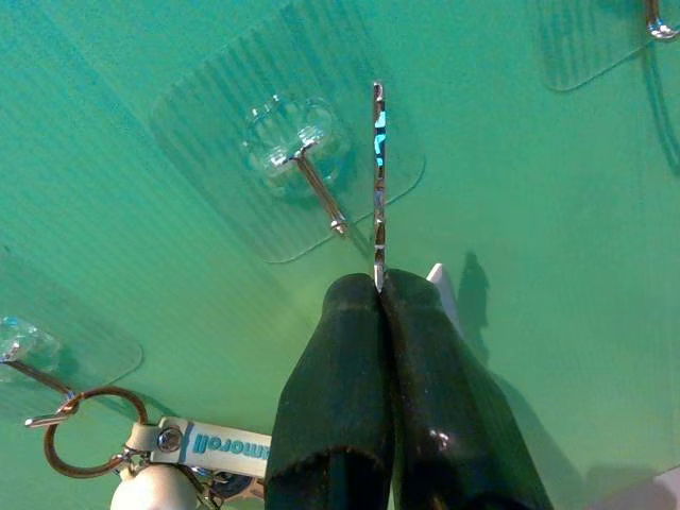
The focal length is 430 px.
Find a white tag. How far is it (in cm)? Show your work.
Pixel: (210, 446)
Endpoints: (208, 468), (214, 425)
Span in pixels = √((214 − 208)² + (468 − 425)²) = 43 px
Actual span ≈ 1.4 cm
Depth = focal length × actual span / span in pixels = 430 × 1.4 / 43 = 14.0 cm
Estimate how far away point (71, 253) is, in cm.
11.1
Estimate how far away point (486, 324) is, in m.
0.151
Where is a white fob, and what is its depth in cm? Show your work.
Pixel: (159, 488)
Endpoints: (118, 487), (193, 487)
Span in pixels = 193 − 118 = 75 px
Actual span ≈ 2.3 cm
Depth = focal length × actual span / span in pixels = 430 × 2.3 / 75 = 13.2 cm
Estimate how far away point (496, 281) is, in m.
0.141
